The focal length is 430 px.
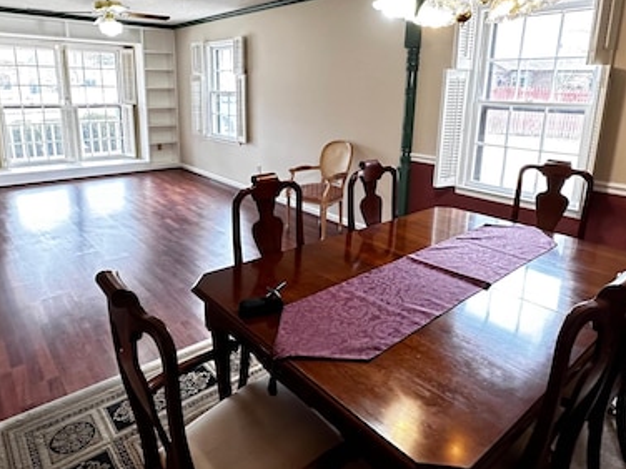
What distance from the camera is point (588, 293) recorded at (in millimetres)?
1613

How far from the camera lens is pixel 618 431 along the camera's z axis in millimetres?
1907

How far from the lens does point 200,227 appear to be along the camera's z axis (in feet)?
14.6

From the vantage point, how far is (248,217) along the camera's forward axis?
4735 millimetres

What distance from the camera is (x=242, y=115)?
5389 millimetres

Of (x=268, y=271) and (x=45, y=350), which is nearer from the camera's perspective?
(x=268, y=271)

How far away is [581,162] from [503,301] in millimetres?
1707

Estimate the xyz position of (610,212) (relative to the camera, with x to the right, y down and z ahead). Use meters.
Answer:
(1.84, -0.17, 2.80)

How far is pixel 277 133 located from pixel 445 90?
93.0 inches

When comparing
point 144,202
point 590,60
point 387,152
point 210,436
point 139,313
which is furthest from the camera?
point 144,202

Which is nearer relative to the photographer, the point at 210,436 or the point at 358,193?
the point at 210,436

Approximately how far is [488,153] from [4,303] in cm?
363

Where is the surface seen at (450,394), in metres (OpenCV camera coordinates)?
(0.32, 0.37, 1.11)

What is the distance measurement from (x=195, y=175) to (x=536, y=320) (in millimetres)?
6029

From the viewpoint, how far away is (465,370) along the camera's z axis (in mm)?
1200

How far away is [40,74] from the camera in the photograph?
5737 millimetres

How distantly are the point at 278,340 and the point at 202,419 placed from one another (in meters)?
0.36

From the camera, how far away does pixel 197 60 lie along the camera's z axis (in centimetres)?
598

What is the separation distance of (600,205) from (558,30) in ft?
3.81

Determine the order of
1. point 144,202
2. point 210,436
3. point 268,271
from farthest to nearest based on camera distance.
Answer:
point 144,202, point 268,271, point 210,436

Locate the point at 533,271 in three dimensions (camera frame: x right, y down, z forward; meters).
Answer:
(0.87, 0.13, 1.79)

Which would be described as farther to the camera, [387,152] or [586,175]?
[387,152]

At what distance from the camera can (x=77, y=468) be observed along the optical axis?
68.3 inches
